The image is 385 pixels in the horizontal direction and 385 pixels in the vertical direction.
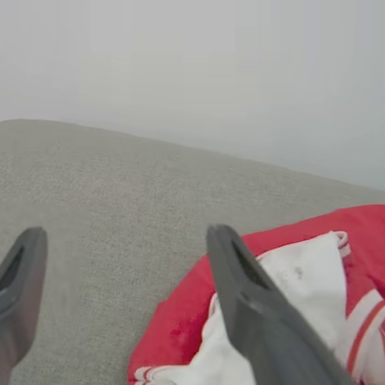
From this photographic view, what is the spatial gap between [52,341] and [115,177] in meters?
0.197

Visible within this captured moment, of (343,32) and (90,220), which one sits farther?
(343,32)

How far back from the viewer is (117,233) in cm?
34.1

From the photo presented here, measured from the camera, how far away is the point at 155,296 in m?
0.295

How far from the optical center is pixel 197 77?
61.5 cm

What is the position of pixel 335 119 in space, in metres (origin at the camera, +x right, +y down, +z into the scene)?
(0.217, -0.112, 0.651)

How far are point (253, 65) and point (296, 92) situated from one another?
7.9 cm

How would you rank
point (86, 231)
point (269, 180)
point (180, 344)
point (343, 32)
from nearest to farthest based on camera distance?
1. point (180, 344)
2. point (86, 231)
3. point (269, 180)
4. point (343, 32)

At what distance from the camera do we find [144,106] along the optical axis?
0.638m

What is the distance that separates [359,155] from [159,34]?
1.209 feet

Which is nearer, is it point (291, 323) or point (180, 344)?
point (291, 323)

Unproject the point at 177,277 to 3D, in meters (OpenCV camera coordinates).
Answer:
(-0.012, 0.066, 0.312)

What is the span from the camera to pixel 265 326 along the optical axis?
0.076 meters

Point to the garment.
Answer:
[384,319]

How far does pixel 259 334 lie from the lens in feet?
0.252

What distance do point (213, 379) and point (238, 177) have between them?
0.896 feet

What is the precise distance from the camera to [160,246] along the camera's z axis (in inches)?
13.30

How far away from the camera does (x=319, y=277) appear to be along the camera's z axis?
224 mm
